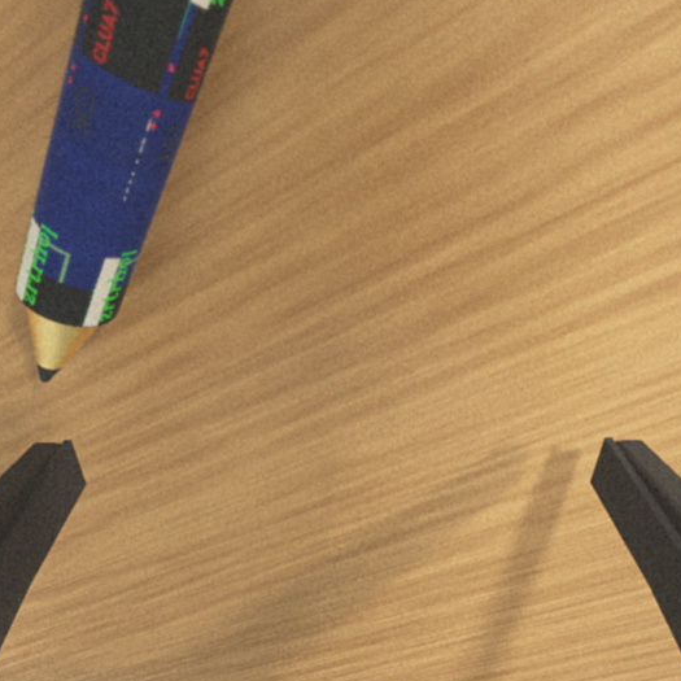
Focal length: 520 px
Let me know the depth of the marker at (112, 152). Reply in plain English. 0.078m.
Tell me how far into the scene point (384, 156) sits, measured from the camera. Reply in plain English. Its depth is about 0.094m.
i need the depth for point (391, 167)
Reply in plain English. 0.095m or so.
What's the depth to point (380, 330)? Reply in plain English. It's about 0.113m away.
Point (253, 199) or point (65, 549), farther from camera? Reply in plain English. It's point (65, 549).
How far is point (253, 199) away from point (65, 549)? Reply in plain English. Close to 0.127m.
